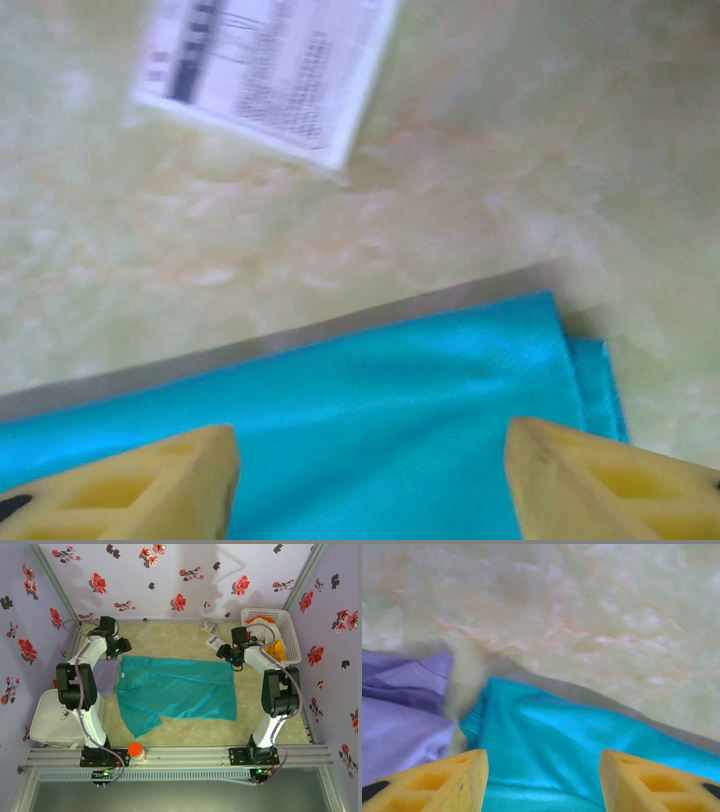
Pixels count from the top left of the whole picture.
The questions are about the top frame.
Prompt: Based on the hand-eye camera, up or down to aim at the white packet at 270,69?
Response: up

Prompt: Figure out the distance from the fingertips to the shirt at 339,417.
Response: 0.08 m

Prompt: How far past the fingertips, in the pointing direction, is the white packet at 270,69?
Response: 0.11 m

Prompt: For alignment with the white packet at 270,69, is a left correction of the hand required? (Y/N)
Response: Y

